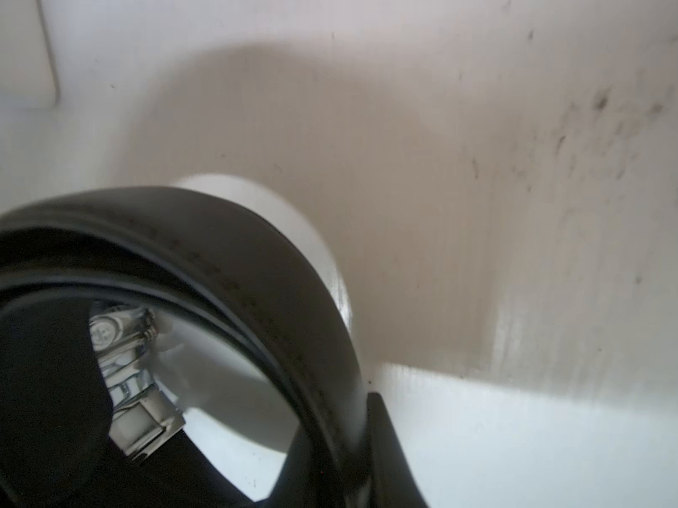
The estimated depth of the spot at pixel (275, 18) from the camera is 0.090 m.
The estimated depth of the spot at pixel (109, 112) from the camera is 0.114 m.
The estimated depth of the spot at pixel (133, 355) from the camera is 0.131 m.
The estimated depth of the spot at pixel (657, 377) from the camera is 0.093 m.
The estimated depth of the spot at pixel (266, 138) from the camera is 0.101 m.
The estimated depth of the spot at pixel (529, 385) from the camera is 0.105 m.
